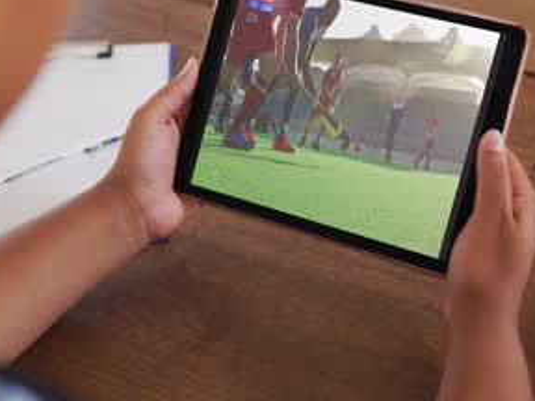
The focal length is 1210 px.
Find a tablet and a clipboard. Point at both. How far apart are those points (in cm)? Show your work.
Tablet: pixel (346, 112), depth ≈ 94.7 cm
Clipboard: pixel (34, 140), depth ≈ 106.2 cm
Offset across the image ≈ 26.9 cm
Depth offset = 106.2 - 94.7 = 11.5 cm
Distance = √(offset across the image² + depth offset²) = √(26.9² + 11.5²) = 29.3 cm
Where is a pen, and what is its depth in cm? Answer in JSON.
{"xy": [58, 158], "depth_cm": 104.1}
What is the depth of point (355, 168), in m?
0.937
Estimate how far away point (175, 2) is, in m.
1.193
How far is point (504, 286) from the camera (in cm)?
88.4
